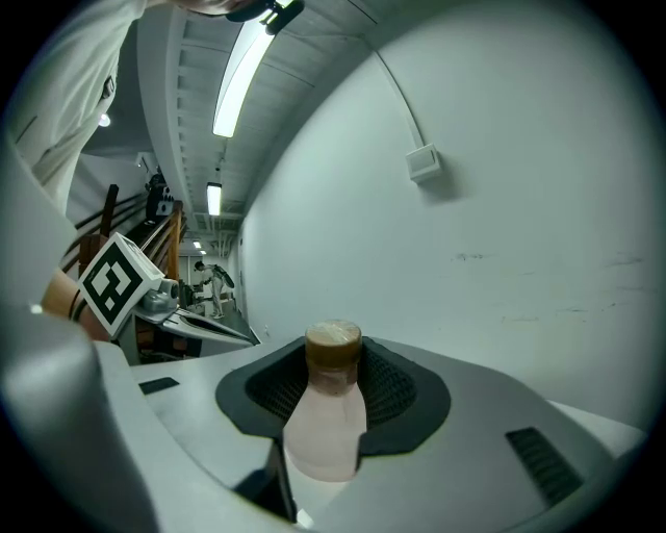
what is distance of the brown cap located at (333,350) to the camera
Looks like 82 mm.
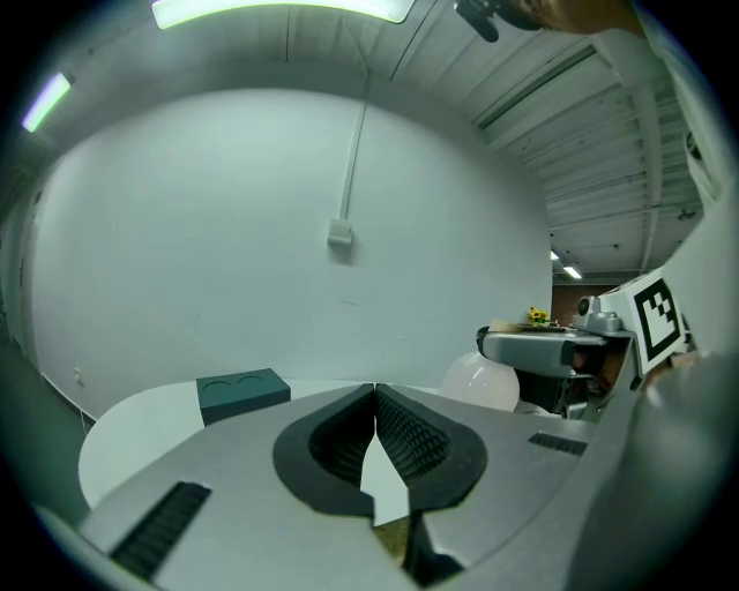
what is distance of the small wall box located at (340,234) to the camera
Looks like 624 mm.
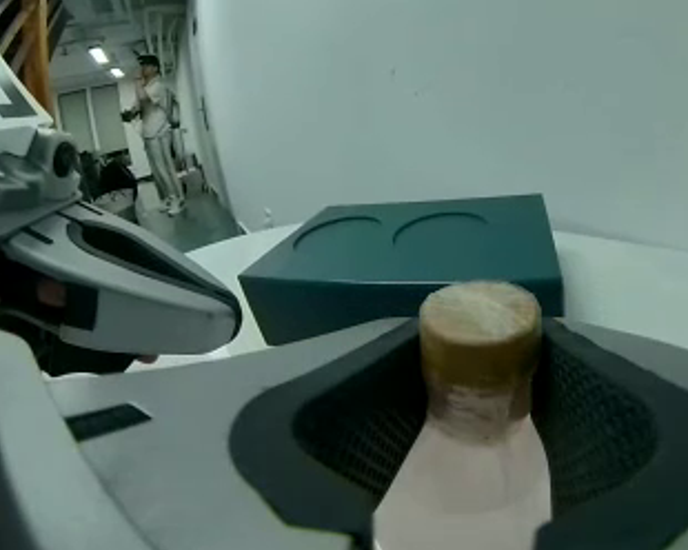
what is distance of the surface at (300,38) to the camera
Looks like 766 mm.
